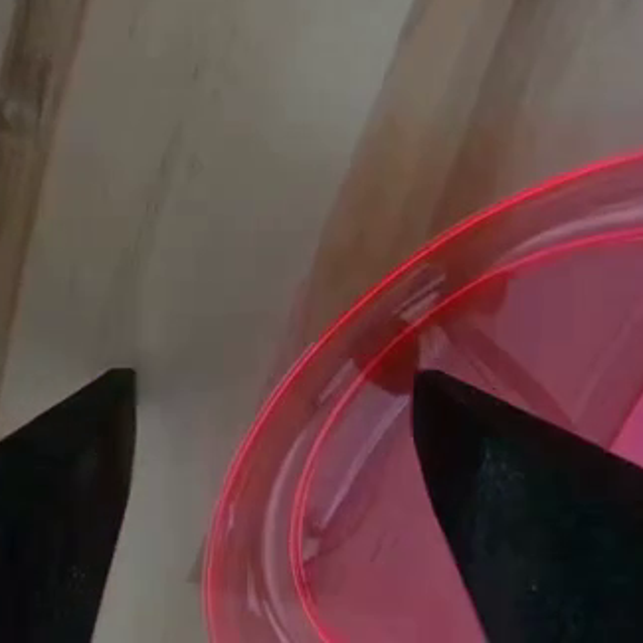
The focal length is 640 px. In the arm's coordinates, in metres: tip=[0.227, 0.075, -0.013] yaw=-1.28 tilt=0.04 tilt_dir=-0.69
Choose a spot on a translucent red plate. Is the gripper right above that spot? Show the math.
Translucent red plate: pixel (634, 299)
Where the gripper would land: (285, 399)
Offset right in the image ≈ 0.059 m
Offset up in the image ≈ 0.017 m
Image right, in the arm's axes = (cos(yaw), sin(yaw)) = (cos(-1.28), sin(-1.28)) = (0.287, -0.958)
Image up, in the arm's axes = (-sin(yaw), cos(yaw)) = (0.958, 0.287)
Move = offset right * image right + offset up * image up = 0.059 * (0.287, -0.958) + 0.017 * (0.958, 0.287) = (0.033, -0.052) m
New position = tip + move = (0.227, 0.075) + (0.033, -0.052) = (0.260, 0.023) m
Length of the move = sqrt(0.033^2 + (-0.052)^2) = 0.062 m
Lined up (within 0.02 m)? 0.062 >= 0.02, so no
